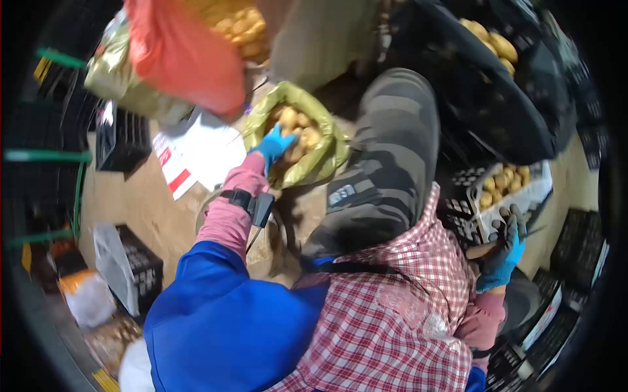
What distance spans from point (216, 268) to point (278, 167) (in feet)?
1.420

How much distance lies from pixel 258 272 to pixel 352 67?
867 millimetres

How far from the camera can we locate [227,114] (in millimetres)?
772

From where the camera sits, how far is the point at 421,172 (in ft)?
0.928

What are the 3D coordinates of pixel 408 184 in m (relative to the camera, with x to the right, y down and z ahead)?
(0.157, -0.012, 0.287)

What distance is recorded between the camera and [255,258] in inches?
30.54

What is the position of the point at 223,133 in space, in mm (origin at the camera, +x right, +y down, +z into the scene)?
(-364, -258, 790)

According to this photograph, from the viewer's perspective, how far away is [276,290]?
0.625 ft

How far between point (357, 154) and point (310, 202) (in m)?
0.434

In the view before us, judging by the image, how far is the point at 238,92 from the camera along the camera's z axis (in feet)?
2.399

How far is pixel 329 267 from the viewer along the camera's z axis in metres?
0.399

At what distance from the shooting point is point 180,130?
0.821 meters

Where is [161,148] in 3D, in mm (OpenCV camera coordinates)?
(-788, -241, 853)

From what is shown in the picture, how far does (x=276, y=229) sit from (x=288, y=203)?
0.384ft

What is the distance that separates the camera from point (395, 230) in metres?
0.317

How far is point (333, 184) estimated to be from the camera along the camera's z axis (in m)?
0.363

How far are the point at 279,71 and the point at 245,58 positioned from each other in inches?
8.89
